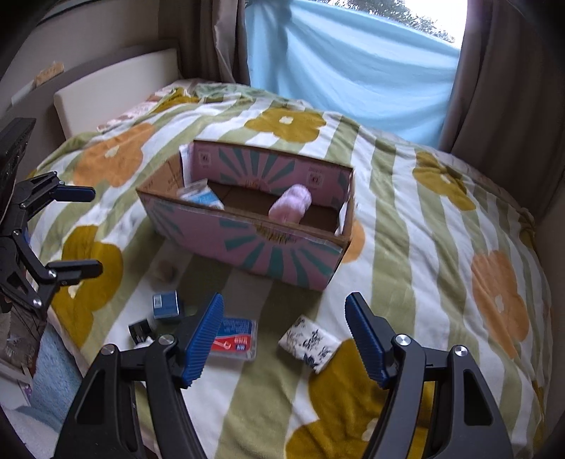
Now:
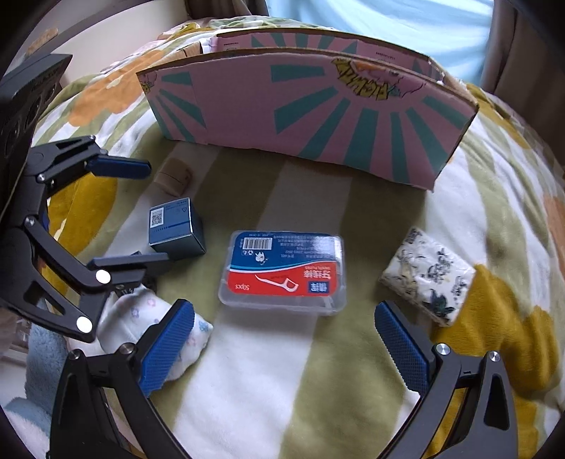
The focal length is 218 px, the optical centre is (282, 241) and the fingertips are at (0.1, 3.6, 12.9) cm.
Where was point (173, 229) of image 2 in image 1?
[168, 310]
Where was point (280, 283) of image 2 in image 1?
[222, 343]
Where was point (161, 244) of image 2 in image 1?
[161, 318]
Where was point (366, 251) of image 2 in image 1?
[273, 327]
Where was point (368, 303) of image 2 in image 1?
[271, 356]
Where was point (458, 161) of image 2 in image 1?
[365, 256]
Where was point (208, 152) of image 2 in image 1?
[186, 254]
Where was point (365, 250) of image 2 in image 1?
[273, 327]
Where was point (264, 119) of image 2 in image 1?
[218, 243]
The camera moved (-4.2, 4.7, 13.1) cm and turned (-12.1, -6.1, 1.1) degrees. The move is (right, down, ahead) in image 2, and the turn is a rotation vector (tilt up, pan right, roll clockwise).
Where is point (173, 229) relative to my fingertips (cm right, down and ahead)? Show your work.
In image 1: (168, 310)
Lens distortion: too large to triangulate
Depth by eye ≈ 14.4 cm
Right of the camera ≈ -7.9 cm
Down from the camera ≈ -0.9 cm
Offset = (right, down, depth) - fingertips = (-7.9, -0.9, 14.4) - (0.1, 3.6, 12.9) = (-8.0, -4.5, 1.5) cm
Is that point where the fingertips would close? no
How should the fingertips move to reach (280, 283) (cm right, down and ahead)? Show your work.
In image 1: (222, 343)
Lens distortion: too large to triangulate
Depth by eye ≈ 12.6 cm
Right of the camera = (x - centre x) × depth / focal length = (280 - 282) × 12.6 / 218 = -0.1 cm
Down from the camera = (y - centre y) × depth / focal length = (283 - 241) × 12.6 / 218 = 2.4 cm
Offset = (right, down, depth) - fingertips = (-0.1, 2.4, 12.6) - (0.1, 3.6, 12.9) = (-0.2, -1.2, -0.3) cm
Is that point where the fingertips would close? maybe
